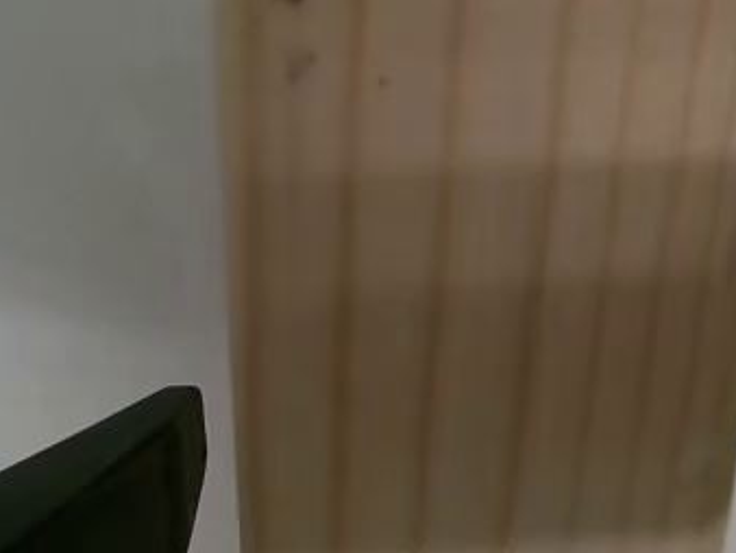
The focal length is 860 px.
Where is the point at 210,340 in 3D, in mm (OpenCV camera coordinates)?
(-23, 10, 129)

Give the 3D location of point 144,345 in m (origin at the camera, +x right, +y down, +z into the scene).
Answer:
(-0.033, 0.010, 0.129)

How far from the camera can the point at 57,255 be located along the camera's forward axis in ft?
0.413

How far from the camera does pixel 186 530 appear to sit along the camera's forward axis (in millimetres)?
100

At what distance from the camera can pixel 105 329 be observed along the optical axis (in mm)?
129

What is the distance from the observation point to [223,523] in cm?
13.9

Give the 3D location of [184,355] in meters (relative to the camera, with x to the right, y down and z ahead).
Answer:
(-0.027, 0.012, 0.130)

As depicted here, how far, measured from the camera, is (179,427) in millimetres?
98

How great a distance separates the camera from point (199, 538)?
5.49 inches

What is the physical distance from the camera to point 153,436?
90 millimetres

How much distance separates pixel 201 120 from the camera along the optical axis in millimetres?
118

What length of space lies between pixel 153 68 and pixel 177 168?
0.045 ft

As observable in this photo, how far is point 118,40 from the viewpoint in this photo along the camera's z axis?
11.6 centimetres
